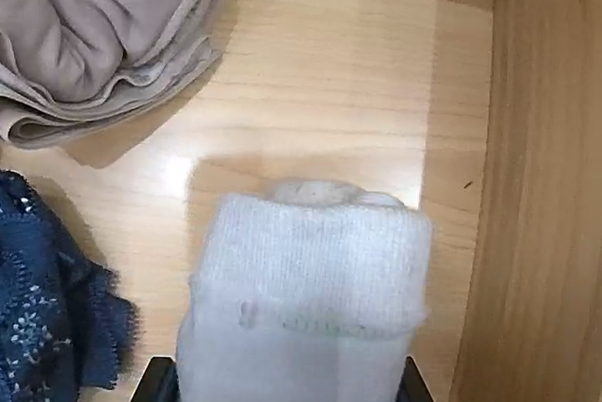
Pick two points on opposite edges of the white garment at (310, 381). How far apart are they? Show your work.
Physical span ≈ 4.4 cm
Opposite edges: (177, 364), (396, 393)
Apparent span = sqrt((396 - 177)^2 + (393 - 364)^2) = 221 px
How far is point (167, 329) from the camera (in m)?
0.170
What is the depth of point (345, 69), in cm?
16.5
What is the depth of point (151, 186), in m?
0.166
